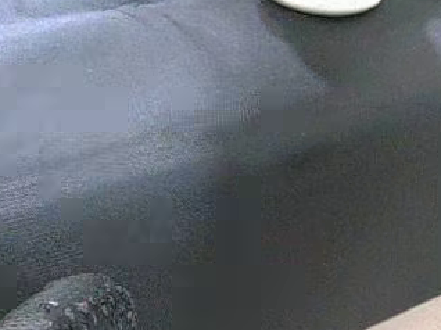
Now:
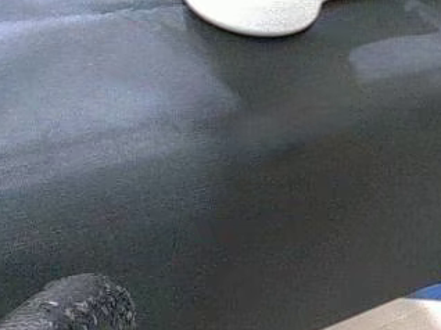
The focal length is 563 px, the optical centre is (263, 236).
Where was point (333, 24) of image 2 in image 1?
out of view
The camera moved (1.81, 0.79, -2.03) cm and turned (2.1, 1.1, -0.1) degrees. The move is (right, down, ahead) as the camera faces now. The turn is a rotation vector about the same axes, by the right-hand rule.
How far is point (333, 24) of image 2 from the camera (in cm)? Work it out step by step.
In image 1: out of view, so can't triangulate
Depth ≈ 27.1 cm
